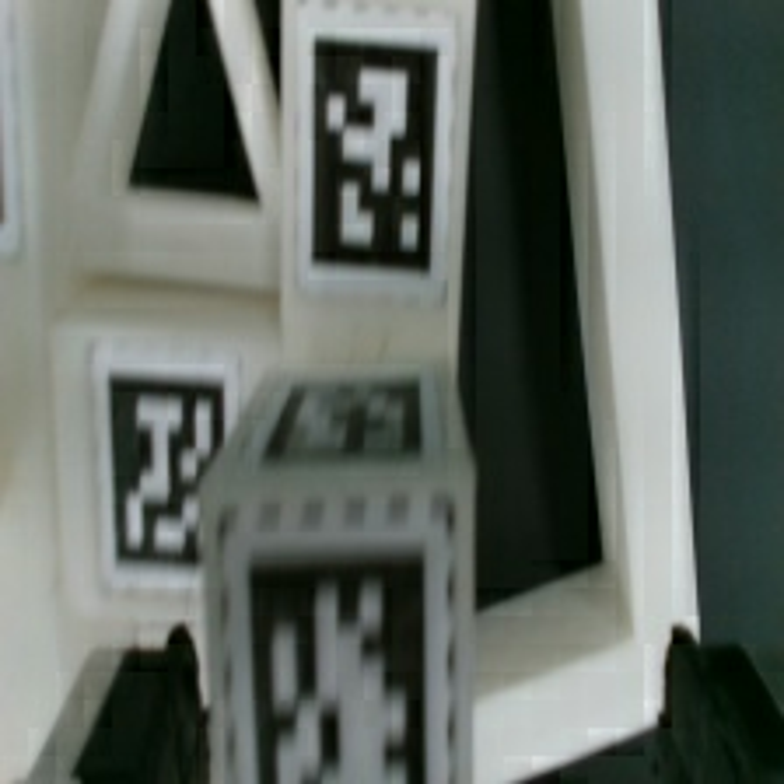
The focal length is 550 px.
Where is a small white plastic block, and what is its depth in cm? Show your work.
Location: (337, 509)
Opposite edges: (208, 575), (470, 575)
Size in pixels = 470 − 208 = 262 px
Real size ≈ 2.9 cm
Distance = focal length × real size ÷ size in pixels = 550 × 2.9 ÷ 262 = 6.1 cm
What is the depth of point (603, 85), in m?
0.152
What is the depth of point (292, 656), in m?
0.063
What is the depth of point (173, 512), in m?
0.098
